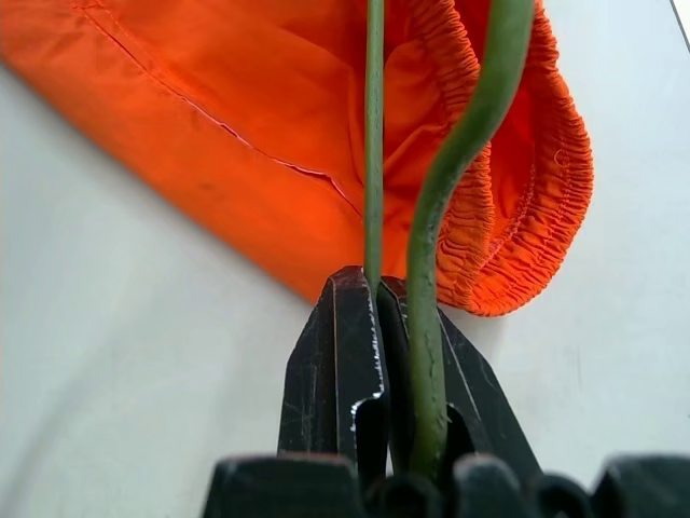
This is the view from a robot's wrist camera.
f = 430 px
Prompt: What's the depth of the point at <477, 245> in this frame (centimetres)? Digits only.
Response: 12.2

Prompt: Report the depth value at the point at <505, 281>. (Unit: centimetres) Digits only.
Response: 13.9

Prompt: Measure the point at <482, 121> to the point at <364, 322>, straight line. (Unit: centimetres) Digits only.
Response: 3.4

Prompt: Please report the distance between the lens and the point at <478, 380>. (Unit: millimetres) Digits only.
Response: 62

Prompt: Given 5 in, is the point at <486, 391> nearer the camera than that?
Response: Yes.

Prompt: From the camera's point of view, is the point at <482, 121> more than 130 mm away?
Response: No.

